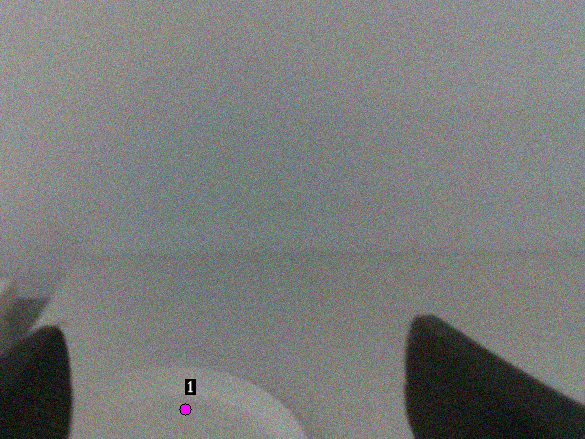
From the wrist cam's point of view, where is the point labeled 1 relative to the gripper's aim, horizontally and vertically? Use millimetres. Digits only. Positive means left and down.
(29, 205)

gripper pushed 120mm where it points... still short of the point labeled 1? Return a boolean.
true

